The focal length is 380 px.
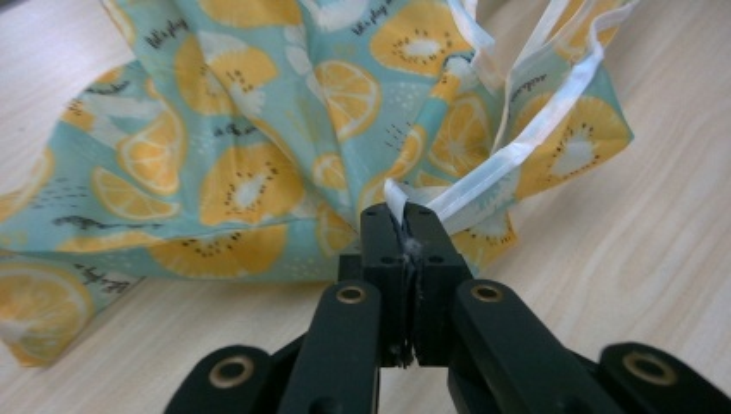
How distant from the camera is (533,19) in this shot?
24.5 cm

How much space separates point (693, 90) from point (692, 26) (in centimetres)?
5.8

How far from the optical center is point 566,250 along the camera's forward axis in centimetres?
15.8

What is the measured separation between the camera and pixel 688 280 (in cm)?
14.5

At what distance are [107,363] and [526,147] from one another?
0.629ft

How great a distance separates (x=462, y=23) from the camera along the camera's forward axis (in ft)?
0.622

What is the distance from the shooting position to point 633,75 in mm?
207

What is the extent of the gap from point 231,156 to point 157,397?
0.352 feet

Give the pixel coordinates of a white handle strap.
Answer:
(518, 144)

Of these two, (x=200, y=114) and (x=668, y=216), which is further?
(x=200, y=114)

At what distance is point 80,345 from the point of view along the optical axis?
0.167 meters

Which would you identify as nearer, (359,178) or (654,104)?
(359,178)

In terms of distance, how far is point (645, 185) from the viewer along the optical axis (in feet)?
0.555

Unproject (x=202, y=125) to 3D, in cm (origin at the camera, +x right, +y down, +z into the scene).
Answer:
(-8.2, -4.1, 18.7)

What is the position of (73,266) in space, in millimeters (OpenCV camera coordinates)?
(-129, 26, 164)

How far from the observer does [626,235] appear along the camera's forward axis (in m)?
0.158

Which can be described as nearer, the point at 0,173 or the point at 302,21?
the point at 302,21

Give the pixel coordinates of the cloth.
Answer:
(259, 130)

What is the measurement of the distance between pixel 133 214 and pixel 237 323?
0.073 meters
